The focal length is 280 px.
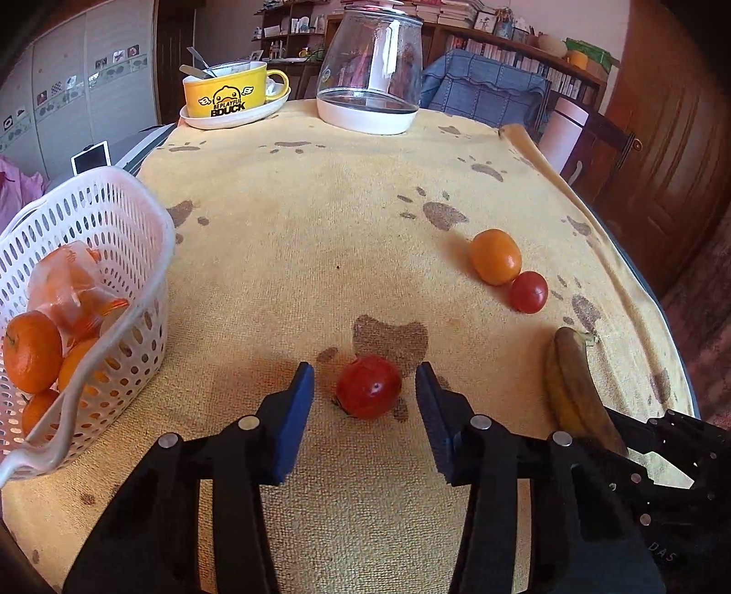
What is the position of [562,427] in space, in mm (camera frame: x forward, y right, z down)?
(120, 115, 74)

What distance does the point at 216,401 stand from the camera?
11.3 cm

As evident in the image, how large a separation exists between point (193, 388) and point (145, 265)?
0.234 feet

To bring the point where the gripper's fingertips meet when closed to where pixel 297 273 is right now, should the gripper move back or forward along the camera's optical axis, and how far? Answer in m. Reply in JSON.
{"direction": "forward", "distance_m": 0.038}

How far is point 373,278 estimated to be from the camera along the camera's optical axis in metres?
0.176

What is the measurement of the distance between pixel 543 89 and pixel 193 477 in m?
1.212

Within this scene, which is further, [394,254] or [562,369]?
[394,254]

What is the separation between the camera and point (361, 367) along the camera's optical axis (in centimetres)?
11.4

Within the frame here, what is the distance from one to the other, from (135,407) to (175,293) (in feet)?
0.244

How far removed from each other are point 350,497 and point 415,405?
54mm

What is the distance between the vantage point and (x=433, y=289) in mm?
178

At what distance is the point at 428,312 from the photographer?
16.5cm

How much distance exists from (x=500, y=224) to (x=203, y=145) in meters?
0.357

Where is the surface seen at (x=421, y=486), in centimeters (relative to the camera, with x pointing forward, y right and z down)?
(10.3, 2.6, 8.3)

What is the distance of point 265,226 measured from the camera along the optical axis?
0.626 ft

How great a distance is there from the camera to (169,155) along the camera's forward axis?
0.767 ft

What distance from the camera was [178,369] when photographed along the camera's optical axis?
0.387 ft

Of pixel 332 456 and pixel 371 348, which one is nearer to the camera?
pixel 332 456

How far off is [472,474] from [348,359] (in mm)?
87

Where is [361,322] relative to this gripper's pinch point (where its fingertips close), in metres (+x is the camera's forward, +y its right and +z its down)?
(0.024, -0.001, -0.022)

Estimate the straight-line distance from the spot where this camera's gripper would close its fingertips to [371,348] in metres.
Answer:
0.018

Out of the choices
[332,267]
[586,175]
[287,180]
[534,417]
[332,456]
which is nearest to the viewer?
[332,456]

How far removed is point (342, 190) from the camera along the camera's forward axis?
0.748 feet

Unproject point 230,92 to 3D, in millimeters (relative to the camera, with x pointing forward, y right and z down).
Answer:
(272, -178, -281)

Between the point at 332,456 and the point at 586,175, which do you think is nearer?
the point at 332,456

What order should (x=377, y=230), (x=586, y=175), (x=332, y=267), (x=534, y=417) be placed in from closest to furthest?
(x=534, y=417)
(x=332, y=267)
(x=377, y=230)
(x=586, y=175)

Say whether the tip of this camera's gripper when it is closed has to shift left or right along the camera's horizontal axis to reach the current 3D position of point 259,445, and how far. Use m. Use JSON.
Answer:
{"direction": "left", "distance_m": 0.029}
